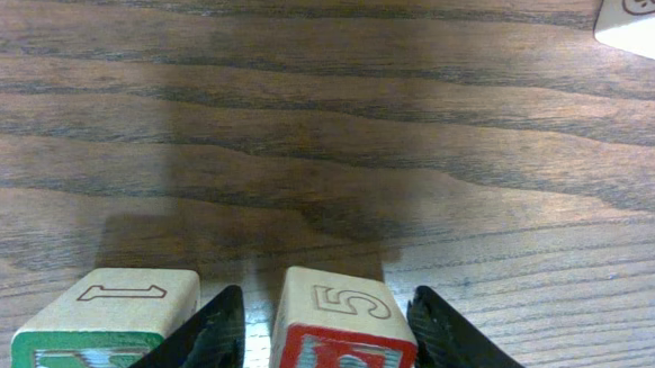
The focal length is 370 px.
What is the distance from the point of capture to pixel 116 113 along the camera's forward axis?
0.307 ft

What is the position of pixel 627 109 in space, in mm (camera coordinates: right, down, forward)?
(90, -22, 109)

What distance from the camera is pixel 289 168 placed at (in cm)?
10.1

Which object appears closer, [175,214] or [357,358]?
[357,358]

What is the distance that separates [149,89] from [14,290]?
6.7 cm

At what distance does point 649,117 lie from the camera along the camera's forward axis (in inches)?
4.34

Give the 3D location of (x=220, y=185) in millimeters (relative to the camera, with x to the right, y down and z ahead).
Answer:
(-29, 0, 100)

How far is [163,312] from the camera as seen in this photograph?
81mm

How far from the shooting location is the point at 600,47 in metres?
0.105

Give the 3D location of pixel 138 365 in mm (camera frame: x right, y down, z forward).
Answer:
(-31, 30, 61)

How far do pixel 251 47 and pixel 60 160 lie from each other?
58 millimetres

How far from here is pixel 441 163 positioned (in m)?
0.106

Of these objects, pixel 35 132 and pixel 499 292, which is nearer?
pixel 35 132

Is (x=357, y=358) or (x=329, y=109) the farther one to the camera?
(x=329, y=109)

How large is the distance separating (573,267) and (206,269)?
0.373ft

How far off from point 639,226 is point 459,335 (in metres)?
0.090

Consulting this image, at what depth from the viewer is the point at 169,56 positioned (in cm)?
9.3

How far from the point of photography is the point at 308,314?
3.13 inches

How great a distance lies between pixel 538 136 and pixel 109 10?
0.122 m

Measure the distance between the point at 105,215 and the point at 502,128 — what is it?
11.4 centimetres

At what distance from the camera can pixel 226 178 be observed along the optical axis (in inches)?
3.94
